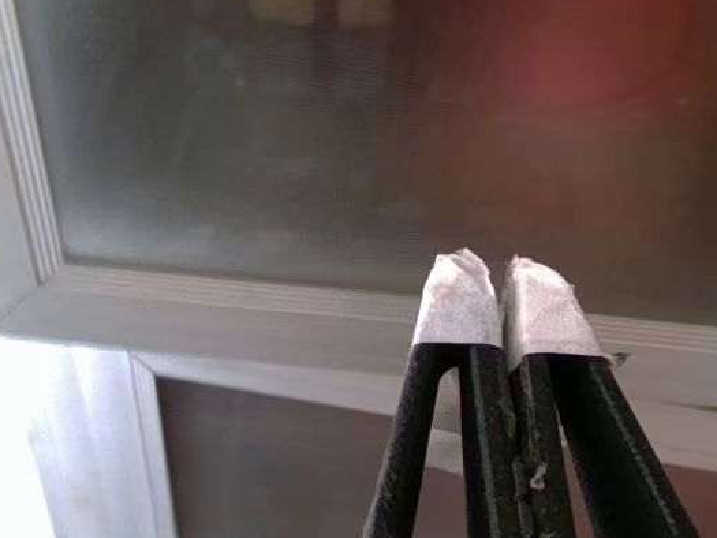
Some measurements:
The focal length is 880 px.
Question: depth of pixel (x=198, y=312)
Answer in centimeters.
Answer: The camera is 35.6 centimeters from pixel (x=198, y=312).

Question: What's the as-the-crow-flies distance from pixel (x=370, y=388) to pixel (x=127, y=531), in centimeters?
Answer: My estimate is 17.6 centimeters.

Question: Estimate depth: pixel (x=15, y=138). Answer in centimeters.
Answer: Around 32.0 centimeters.

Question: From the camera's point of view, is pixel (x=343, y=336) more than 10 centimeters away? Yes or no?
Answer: yes

